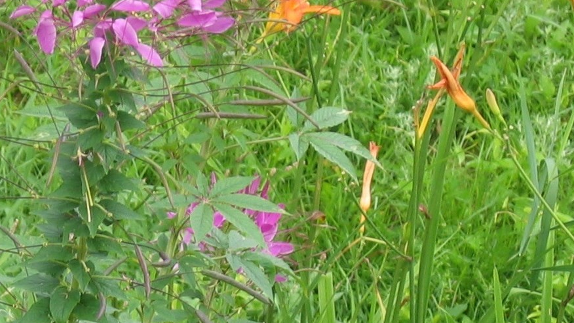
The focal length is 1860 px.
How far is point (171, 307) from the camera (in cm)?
125.8
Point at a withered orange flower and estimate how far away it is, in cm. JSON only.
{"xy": [367, 185], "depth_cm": 154.3}
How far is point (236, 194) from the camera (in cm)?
119.1
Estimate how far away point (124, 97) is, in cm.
113.9
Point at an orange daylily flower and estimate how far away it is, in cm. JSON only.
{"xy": [439, 94], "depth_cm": 145.8}
